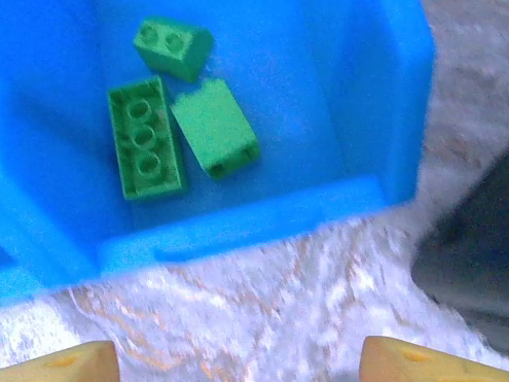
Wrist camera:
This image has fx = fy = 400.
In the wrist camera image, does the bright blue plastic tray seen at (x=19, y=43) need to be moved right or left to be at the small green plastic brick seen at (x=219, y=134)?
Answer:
right
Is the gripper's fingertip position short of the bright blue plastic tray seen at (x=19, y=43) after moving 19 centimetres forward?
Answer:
No
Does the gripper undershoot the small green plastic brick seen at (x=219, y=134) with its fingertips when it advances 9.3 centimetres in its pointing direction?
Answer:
Yes
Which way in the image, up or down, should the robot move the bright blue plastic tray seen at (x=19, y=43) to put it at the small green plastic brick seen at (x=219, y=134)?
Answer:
down
